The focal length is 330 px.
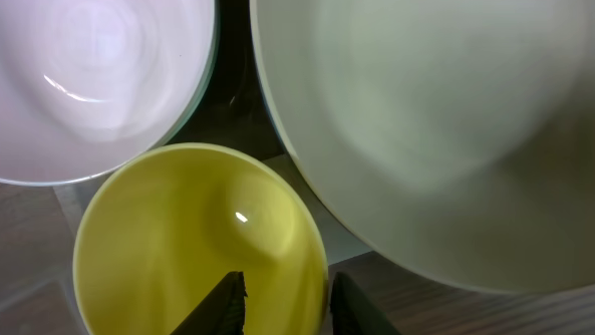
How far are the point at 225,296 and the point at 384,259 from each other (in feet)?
0.469

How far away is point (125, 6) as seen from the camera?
142 millimetres

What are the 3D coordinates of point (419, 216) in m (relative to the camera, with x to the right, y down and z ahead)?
(0.054, 0.022, 0.144)

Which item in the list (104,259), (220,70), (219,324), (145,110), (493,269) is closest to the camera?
(219,324)

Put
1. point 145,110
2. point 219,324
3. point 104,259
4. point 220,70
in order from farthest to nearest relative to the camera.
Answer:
1. point 220,70
2. point 145,110
3. point 104,259
4. point 219,324

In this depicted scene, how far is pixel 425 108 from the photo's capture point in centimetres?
15.9

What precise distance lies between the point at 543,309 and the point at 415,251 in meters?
0.163

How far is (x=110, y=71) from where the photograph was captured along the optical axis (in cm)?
14.6

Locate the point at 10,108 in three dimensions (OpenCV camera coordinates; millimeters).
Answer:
(-121, -25, 133)

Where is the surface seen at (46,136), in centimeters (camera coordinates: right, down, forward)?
(-10.6, -1.3, 13.4)

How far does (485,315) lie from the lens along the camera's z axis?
0.691 feet

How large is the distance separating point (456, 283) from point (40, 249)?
0.212 meters

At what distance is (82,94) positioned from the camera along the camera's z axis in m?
0.146

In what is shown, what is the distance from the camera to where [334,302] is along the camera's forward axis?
86 millimetres

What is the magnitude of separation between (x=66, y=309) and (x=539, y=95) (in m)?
0.283

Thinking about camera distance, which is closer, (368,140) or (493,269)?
(493,269)

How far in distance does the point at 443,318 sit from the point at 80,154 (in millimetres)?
223

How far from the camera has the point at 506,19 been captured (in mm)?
156

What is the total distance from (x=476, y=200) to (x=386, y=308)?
91 mm

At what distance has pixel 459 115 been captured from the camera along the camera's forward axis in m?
0.161

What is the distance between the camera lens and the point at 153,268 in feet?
0.393

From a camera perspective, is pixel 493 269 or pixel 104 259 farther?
pixel 493 269

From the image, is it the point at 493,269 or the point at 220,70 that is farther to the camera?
the point at 220,70
